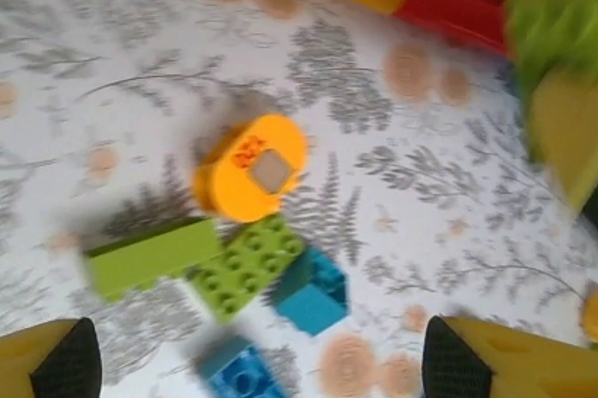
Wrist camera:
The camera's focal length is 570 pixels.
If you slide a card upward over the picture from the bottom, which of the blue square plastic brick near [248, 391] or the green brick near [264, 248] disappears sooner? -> The blue square plastic brick
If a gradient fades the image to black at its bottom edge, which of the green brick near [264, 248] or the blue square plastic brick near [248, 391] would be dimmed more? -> The blue square plastic brick
